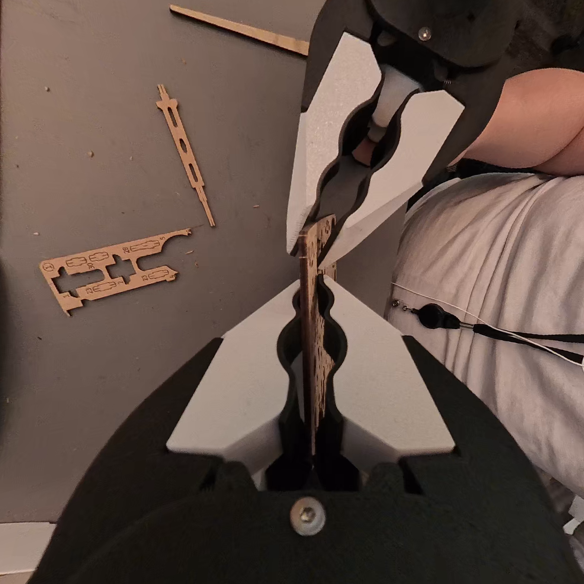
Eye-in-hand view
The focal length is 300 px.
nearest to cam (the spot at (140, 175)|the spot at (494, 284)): The spot at (140, 175).
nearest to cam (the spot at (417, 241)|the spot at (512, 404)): The spot at (512, 404).
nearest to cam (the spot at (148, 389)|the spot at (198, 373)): The spot at (198, 373).
